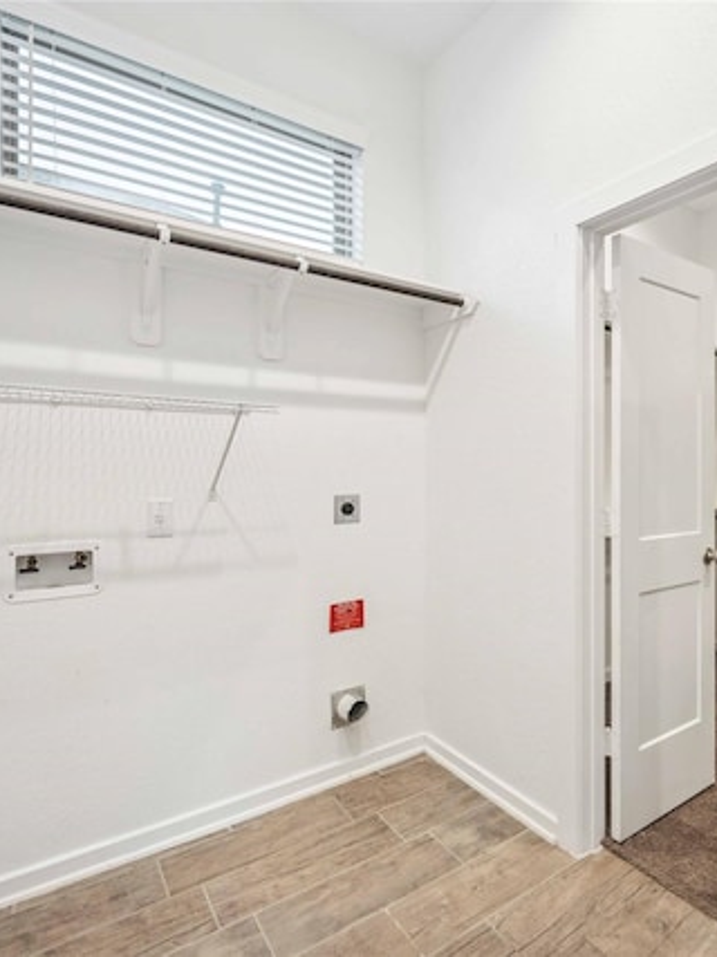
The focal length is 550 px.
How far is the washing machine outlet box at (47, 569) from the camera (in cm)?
161.9
